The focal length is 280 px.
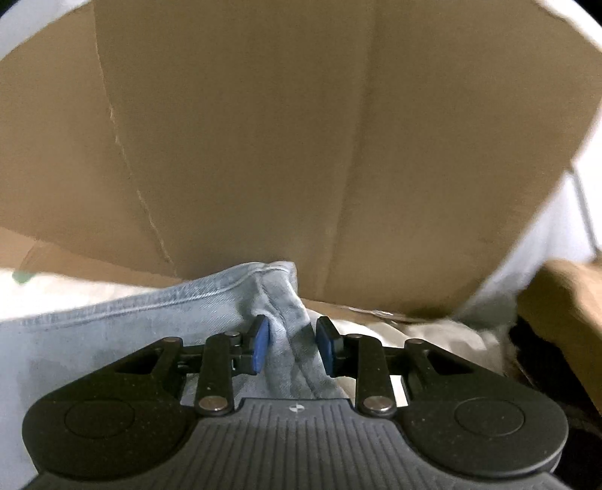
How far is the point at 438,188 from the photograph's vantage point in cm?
13.7

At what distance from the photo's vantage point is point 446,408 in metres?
0.05

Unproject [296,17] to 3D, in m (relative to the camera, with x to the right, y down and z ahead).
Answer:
(-0.001, -0.105, 0.090)

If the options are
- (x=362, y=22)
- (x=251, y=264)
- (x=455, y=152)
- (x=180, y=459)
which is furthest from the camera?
(x=251, y=264)

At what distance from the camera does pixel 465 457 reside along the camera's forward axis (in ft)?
0.12

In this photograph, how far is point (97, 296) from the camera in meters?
0.20

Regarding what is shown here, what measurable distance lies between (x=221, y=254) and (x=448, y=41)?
0.20 m

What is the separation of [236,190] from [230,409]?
0.437ft

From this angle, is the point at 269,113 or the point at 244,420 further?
the point at 269,113

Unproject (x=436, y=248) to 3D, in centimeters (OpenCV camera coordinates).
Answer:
(8.9, -0.5, 16.5)

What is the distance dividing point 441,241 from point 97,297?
27.7 cm

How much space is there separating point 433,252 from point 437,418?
13.8 cm

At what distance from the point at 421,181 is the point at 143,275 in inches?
9.42

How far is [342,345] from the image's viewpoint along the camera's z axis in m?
0.10

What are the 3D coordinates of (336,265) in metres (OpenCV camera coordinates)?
(0.026, 0.006, 0.193)

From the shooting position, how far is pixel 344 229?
17.0 cm

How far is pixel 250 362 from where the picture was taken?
9.6cm

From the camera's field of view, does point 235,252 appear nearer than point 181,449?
No

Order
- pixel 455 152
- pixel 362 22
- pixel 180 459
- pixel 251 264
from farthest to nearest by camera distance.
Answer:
pixel 251 264
pixel 455 152
pixel 362 22
pixel 180 459

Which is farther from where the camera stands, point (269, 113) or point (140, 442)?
point (269, 113)

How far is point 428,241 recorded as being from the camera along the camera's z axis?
0.533 ft

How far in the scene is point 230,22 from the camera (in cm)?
9.4
